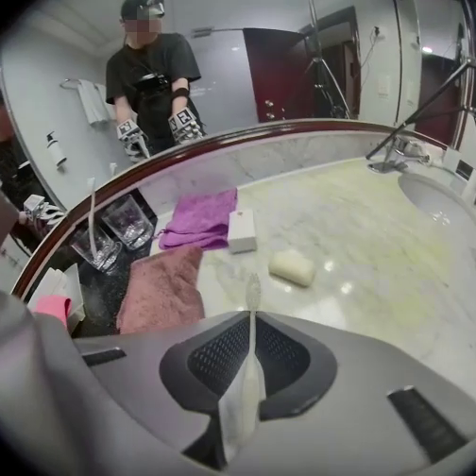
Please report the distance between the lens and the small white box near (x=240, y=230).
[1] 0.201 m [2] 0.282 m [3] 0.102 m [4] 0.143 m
[1] 0.201 m
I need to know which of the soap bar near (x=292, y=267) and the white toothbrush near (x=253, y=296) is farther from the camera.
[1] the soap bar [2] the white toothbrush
[1] the soap bar
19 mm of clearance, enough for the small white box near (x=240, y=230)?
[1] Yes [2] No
[2] No
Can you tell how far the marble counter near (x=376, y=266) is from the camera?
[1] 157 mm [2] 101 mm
[1] 157 mm
